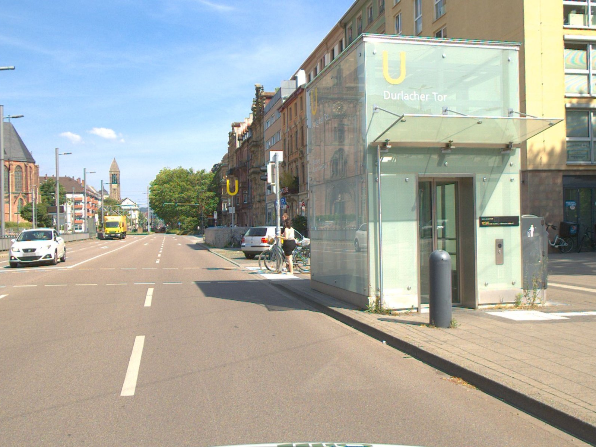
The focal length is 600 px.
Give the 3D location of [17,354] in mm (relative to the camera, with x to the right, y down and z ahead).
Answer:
(-3345, 1485, 7151)

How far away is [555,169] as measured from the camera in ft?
81.7

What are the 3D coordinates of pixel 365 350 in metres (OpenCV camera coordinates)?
(0.80, 1.43, 7.12)

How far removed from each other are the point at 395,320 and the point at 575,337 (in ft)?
7.82

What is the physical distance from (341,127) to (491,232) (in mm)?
3099

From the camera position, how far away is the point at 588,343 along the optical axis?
7.03 meters

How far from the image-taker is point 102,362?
668cm

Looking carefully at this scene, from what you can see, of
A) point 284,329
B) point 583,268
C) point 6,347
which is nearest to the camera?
point 6,347

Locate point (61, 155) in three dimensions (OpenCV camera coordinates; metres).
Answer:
(-22.93, -6.26, 58.10)

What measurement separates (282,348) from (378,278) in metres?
2.68

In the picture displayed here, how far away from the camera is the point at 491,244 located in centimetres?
1011

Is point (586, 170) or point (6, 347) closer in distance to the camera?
point (6, 347)

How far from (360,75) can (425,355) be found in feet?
16.1

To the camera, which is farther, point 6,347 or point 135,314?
point 135,314

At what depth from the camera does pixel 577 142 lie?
2524cm

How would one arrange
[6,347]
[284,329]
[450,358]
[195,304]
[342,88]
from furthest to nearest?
[195,304], [342,88], [284,329], [6,347], [450,358]

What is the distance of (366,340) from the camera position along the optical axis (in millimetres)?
7796

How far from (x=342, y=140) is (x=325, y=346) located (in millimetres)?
4405

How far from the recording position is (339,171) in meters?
11.0

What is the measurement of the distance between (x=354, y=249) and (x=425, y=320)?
2.05m

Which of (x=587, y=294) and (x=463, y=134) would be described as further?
(x=587, y=294)

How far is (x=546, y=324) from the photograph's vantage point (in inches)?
338

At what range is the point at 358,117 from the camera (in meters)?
10.0
